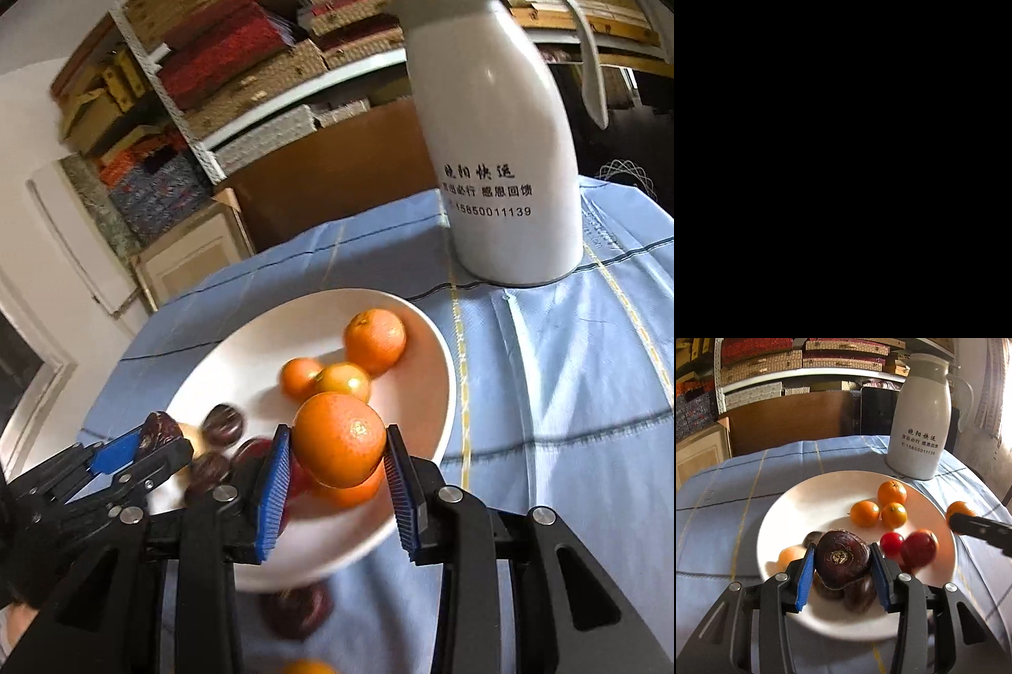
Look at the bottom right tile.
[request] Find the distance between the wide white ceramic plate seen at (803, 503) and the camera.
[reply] About 9.6 inches.
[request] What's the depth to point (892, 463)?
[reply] 14.4 inches.
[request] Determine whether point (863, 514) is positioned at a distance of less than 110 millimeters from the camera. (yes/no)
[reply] No.
